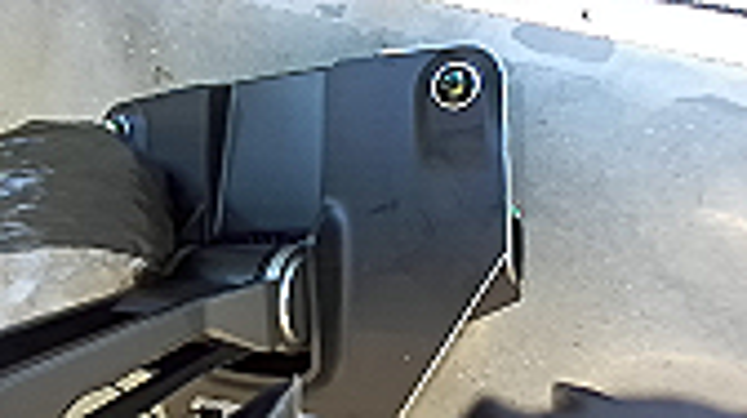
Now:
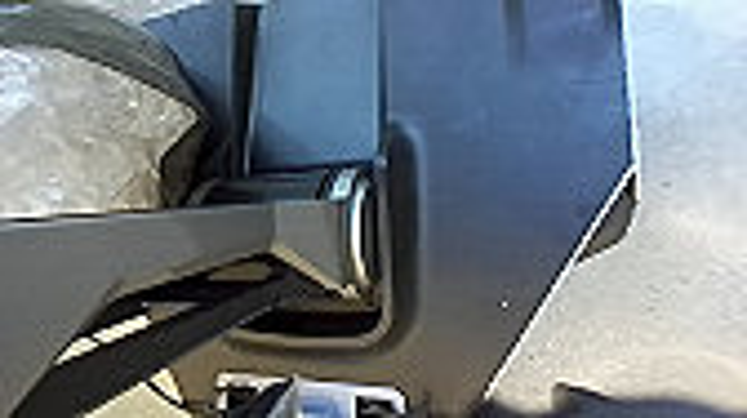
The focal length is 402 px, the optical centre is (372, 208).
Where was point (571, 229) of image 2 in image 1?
[463, 298]
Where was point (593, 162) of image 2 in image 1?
[480, 246]
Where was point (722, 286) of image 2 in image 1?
[637, 325]
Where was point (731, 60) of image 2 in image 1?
[646, 128]
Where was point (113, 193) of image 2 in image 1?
[111, 273]
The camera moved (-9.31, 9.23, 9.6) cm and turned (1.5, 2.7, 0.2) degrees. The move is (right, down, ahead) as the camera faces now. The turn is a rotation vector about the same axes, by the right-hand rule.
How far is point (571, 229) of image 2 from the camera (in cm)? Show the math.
Match in image 1: (463, 298)
Lens distortion: small
Without the rotation = (463, 298) rotated by (-1.5, -2.7, -0.2) degrees = (444, 308)
Parallax in x = 444 − 571 = -127 px
Pixels from centre = 444 − 372 = 72 px
Depth = (focal length × move right − pixels from centre × move ahead) / parallax = (402 × (-9.31) − 72 × 9.6) / (-127) = (-3742.62 − 691.2) / (-127) = -4433.82 / (-127) = 34.9 cm
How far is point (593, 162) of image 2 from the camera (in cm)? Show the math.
Match in image 1: (480, 246)
Lens distortion: small
Without the rotation = (480, 246) rotated by (-1.5, -2.7, -0.2) degrees = (460, 256)
Parallax in x = 460 − 593 = -133 px
Pixels from centre = 460 − 372 = 88 px
Depth = (focal length × move right − pixels from centre × move ahead) / parallax = (402 × (-9.31) − 88 × 9.6) / (-133) = (-3742.62 − 844.8) / (-133) = -4587.42 / (-133) = 34.5 cm
